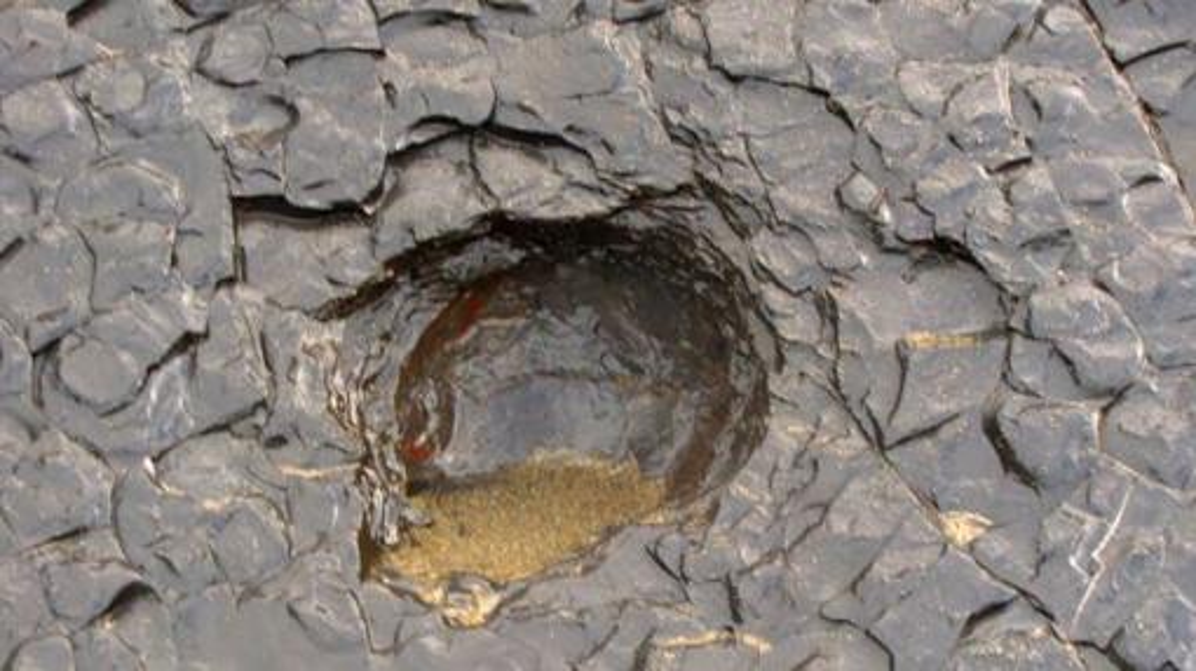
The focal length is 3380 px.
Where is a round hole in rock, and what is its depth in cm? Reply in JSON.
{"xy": [556, 392], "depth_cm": 192.6}
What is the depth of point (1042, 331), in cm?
184.6
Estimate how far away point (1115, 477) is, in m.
1.831
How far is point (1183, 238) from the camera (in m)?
1.871
